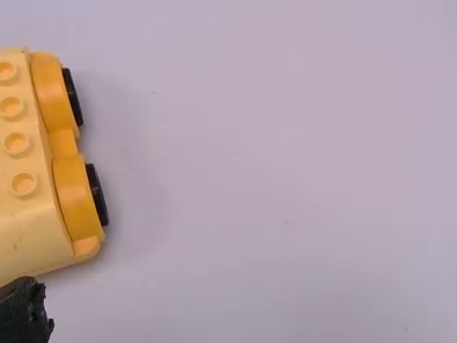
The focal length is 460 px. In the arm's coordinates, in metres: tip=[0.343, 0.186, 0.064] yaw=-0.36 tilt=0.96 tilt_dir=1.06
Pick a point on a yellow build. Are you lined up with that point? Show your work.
Yellow build: pixel (15, 209)
Going straight down, the gripper lands at: (215, 338)
Offset right in the picture ≈ -0.073 m
Offset up in the picture ≈ 0.035 m
Picture right, in the arm's axes = (cos(yaw), sin(yaw)) = (cos(-0.36), sin(-0.36)) = (0.936, -0.352)
Picture up, in the arm's axes = (-sin(yaw), cos(yaw)) = (0.352, 0.936)
Move = offset right × picture right + offset up × picture up = -0.073 × (0.936, -0.352) + 0.035 × (0.352, 0.936) = (-0.056, 0.058) m
Goal = tip + move = (0.343, 0.186) + (-0.056, 0.058) = (0.287, 0.244) m
Distance to move = √((-0.056)² + 0.058²) = 0.081 m
Lined up (within 0.02 m)? 0.081 ≥ 0.02, so no
